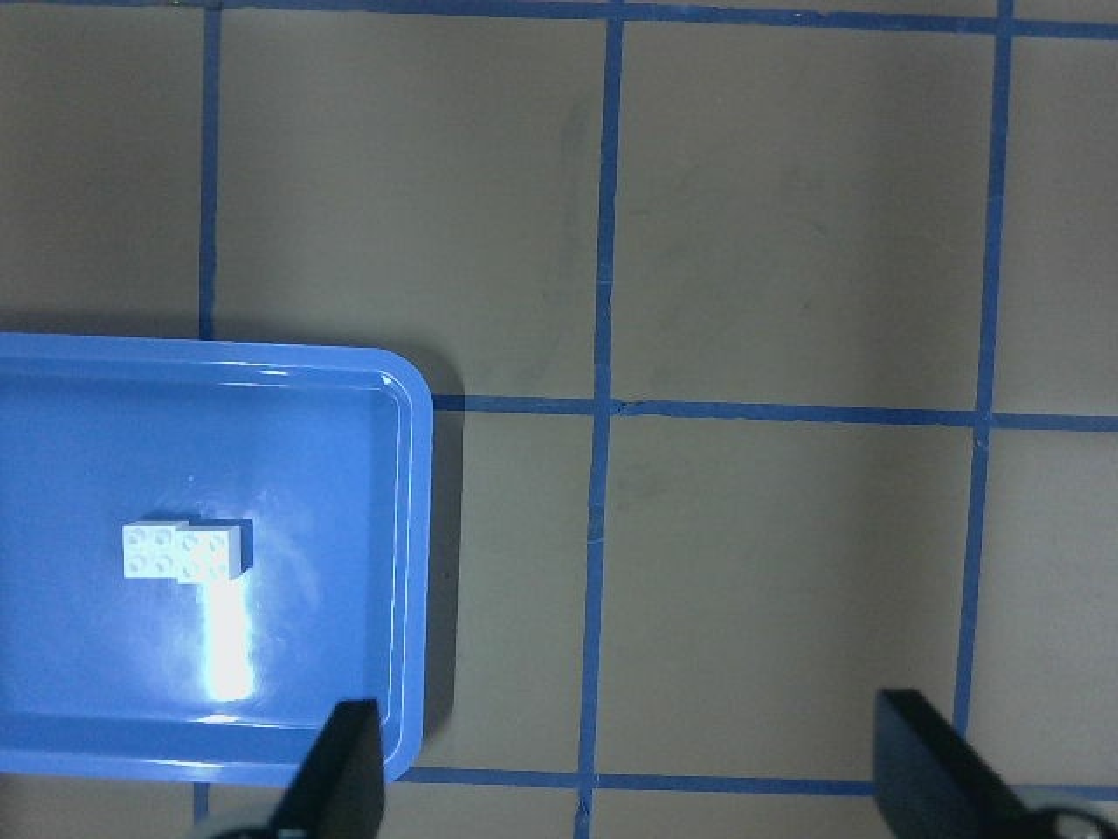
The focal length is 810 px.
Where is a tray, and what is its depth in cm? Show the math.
Location: (158, 680)
Opposite edges: (202, 780), (217, 343)
Size in the image = √((217 - 202)² + (780 - 343)²) = 437 px
Real size ≈ 26.4 cm
Depth = focal length · real size / size in the image = 810 · 26.4 / 437 = 48.9 cm
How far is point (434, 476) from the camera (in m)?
0.51
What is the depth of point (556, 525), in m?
0.51
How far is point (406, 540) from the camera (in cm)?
48.4
